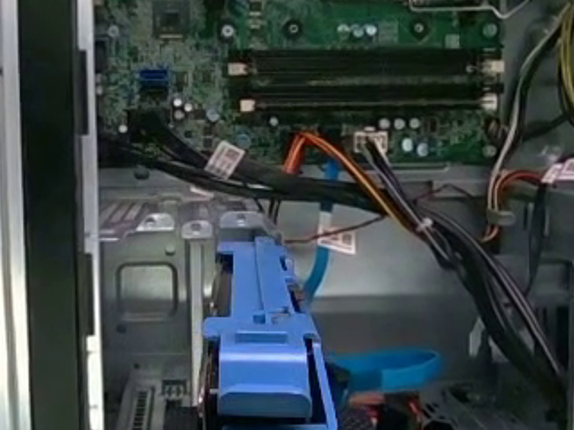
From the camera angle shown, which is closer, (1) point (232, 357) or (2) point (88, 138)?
(1) point (232, 357)

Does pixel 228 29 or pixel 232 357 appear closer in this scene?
pixel 232 357

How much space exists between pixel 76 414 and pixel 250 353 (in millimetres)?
154

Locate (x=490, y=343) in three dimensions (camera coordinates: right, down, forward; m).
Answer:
(0.111, 0.070, 0.408)

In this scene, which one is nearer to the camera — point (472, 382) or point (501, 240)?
point (501, 240)

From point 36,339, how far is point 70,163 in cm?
6.6

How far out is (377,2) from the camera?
16.52 inches

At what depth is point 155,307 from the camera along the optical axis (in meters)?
0.44

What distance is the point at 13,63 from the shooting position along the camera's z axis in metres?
0.41

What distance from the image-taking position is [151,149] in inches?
14.92

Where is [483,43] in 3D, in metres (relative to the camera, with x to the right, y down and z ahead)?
(0.116, -0.102, 0.431)

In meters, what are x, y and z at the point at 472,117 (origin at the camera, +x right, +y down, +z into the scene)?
(0.111, -0.059, 0.437)

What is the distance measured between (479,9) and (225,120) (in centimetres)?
16.5

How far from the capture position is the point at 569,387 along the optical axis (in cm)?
31.2

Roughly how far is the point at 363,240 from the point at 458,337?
8.7 centimetres

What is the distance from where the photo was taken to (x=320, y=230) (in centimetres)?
38.4

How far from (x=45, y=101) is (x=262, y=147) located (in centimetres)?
18.3

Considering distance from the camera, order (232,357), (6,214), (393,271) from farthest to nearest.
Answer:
(393,271), (6,214), (232,357)

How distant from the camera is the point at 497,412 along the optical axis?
449mm

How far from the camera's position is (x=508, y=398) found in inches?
17.69

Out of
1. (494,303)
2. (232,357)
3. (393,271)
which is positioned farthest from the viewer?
(393,271)

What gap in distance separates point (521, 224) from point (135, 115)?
22.8 centimetres

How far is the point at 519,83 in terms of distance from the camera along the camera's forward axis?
0.43 metres
